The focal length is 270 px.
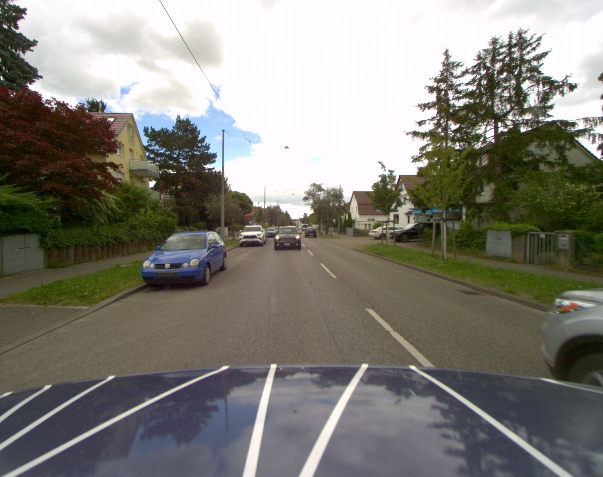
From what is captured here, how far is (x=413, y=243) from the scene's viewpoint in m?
23.4

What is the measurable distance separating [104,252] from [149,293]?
6731mm

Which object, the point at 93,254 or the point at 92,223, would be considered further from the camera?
the point at 92,223

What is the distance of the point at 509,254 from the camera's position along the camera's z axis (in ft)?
39.0

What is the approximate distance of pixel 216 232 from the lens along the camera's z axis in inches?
1472

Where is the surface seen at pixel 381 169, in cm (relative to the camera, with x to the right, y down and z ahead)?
(479, -427, 1712)

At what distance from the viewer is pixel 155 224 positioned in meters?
16.4

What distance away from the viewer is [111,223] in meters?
15.7

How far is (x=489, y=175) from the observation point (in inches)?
744

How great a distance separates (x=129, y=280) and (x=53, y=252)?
4039mm

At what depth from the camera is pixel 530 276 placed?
28.7ft

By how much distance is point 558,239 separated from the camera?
9.93m

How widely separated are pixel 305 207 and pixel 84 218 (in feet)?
128

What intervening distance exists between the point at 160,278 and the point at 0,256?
5.33 meters

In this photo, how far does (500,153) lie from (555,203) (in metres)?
6.83

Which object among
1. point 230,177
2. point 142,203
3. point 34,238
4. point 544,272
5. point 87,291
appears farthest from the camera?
point 230,177

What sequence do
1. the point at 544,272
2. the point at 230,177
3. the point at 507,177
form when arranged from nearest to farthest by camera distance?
the point at 544,272 → the point at 507,177 → the point at 230,177

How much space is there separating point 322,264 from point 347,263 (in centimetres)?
123

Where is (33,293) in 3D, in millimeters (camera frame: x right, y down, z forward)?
(-6464, 1318, 5873)

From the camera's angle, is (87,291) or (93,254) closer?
(87,291)

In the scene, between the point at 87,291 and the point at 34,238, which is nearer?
the point at 87,291

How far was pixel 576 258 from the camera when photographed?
954cm

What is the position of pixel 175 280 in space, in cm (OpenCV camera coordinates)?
(-304, 100, 618)
